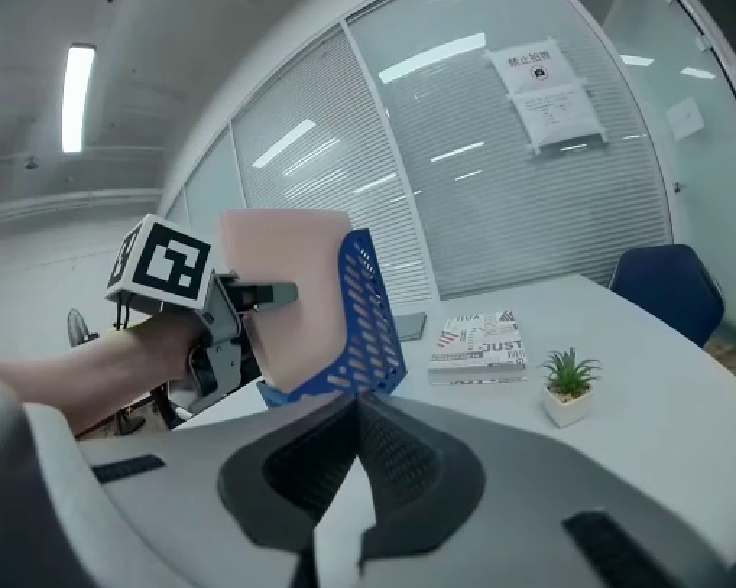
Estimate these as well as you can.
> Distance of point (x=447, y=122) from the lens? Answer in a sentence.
Measured from the camera, point (x=447, y=122) is 28.6 inches away.
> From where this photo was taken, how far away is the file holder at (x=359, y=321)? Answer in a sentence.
The estimated depth of the file holder at (x=359, y=321) from the camera is 13.7 inches.
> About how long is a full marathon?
About 42 kilometres
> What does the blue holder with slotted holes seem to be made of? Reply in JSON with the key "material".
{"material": "plastic"}
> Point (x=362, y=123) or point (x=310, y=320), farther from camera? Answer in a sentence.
Comparing how far point (x=362, y=123) and point (x=310, y=320) are from the camera, the farther is point (x=362, y=123).
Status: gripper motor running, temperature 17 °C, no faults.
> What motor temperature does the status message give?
The motor temperature is 17 °C.
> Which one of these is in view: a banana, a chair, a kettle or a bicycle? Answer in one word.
Chair
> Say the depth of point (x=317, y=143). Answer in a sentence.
Judging by eye, point (x=317, y=143) is 39.5 inches from the camera.
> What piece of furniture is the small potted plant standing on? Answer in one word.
Table
